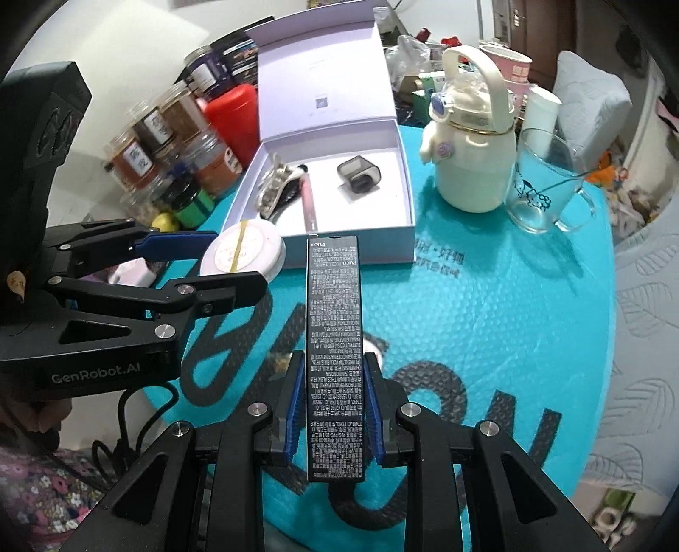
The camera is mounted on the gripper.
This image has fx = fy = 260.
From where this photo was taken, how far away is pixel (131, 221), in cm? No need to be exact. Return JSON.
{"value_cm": 13}

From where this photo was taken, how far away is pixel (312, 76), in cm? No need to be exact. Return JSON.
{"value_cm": 32}

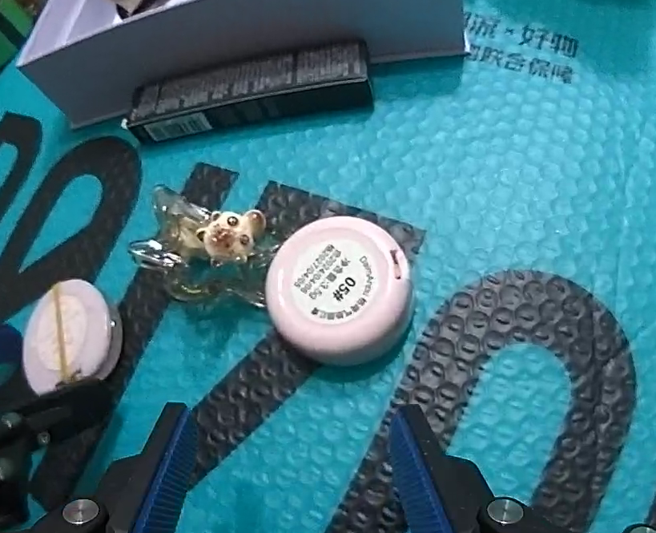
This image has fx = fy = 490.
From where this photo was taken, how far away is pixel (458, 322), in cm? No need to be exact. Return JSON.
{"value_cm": 17}

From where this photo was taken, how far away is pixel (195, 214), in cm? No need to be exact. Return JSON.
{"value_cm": 17}

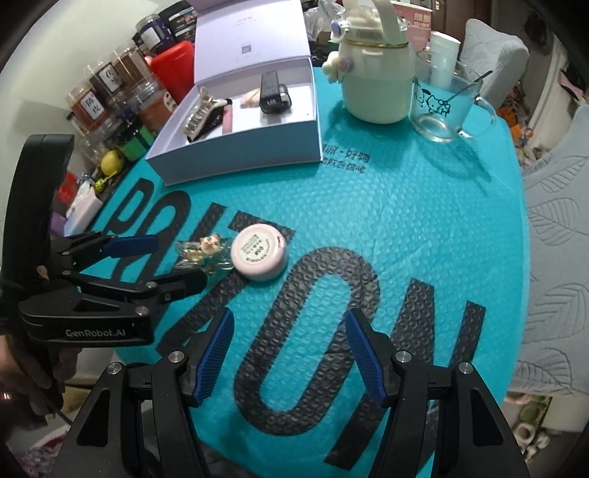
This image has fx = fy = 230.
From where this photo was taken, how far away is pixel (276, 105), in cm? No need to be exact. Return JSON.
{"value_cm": 24}

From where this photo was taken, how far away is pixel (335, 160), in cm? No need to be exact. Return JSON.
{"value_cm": 24}

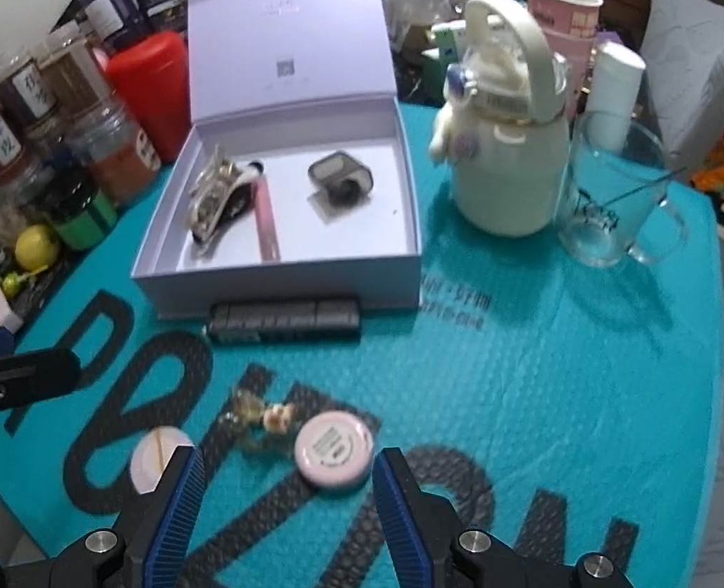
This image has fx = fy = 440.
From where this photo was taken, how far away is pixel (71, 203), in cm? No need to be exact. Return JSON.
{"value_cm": 37}

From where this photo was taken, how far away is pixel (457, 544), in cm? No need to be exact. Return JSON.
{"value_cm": 7}

